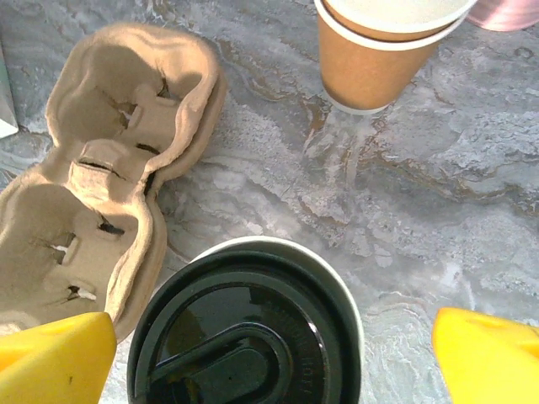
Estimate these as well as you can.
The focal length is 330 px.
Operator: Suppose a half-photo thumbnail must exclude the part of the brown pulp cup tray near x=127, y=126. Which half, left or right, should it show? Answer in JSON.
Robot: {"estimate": "right"}
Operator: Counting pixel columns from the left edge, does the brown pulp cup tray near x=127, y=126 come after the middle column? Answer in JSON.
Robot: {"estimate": "no"}
